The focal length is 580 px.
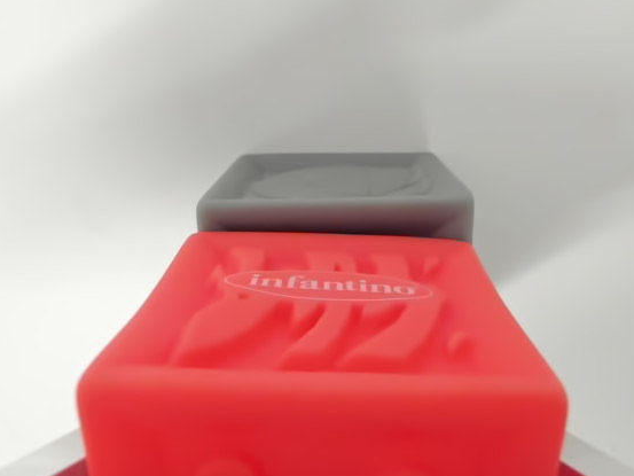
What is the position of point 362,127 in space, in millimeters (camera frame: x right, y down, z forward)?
(13, -30, 159)

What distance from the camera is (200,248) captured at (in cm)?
10.0

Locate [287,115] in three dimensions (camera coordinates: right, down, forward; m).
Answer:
(-0.008, -0.034, 0.159)

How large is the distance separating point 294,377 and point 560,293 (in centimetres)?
12.7

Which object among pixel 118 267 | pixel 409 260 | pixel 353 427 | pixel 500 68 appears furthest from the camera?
pixel 118 267

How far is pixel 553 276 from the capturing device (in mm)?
169

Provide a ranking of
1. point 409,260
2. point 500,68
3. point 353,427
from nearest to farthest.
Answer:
point 353,427 < point 409,260 < point 500,68

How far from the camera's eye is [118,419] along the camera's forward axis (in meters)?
0.068

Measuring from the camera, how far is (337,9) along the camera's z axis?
5.92 inches

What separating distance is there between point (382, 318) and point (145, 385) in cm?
3.2

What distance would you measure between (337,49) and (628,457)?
0.518 ft

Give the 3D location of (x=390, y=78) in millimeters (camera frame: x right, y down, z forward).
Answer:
(20, -43, 155)

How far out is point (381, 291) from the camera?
8.7 centimetres

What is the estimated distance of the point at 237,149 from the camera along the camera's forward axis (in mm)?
163

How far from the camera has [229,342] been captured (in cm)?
7.5

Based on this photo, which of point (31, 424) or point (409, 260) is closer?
point (409, 260)

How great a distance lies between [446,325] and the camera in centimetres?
8.1

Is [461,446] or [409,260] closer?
[461,446]

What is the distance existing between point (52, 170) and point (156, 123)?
3.3 cm

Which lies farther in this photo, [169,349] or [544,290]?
[544,290]

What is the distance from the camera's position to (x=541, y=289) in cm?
17.1

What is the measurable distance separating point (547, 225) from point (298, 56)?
0.084 m
